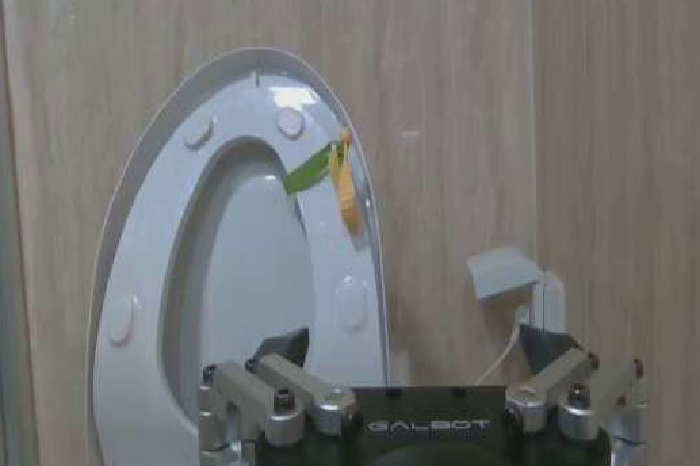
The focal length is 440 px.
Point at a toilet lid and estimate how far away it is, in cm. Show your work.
Location: (252, 256)
Opposite edges: (95, 278), (379, 262)
Size in pixels = sqrt((379 - 95)**2 + (278 - 262)**2) = 284 px
Actual size ~ 37.9 cm
Depth = focal length * actual size / size in pixels = 440 * 37.9 / 284 = 58.7 cm
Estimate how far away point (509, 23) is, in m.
0.886
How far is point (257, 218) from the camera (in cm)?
63.1
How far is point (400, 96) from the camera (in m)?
0.890
